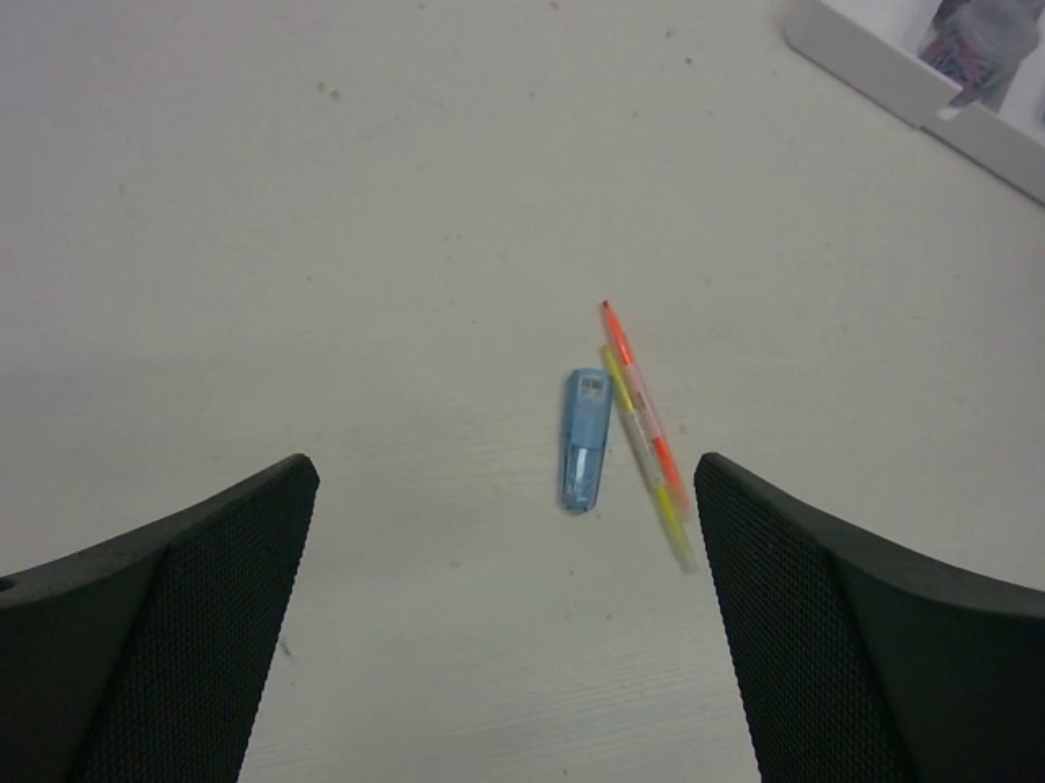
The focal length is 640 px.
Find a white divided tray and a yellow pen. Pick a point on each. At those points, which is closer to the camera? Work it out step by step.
White divided tray: pixel (866, 41), depth: about 46.2 cm
Yellow pen: pixel (650, 472), depth: about 38.4 cm
Compare the depths: 38.4 < 46.2
Closer to the camera: yellow pen
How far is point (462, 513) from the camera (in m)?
0.360
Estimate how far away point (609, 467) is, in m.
0.381
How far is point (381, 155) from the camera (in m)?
0.411
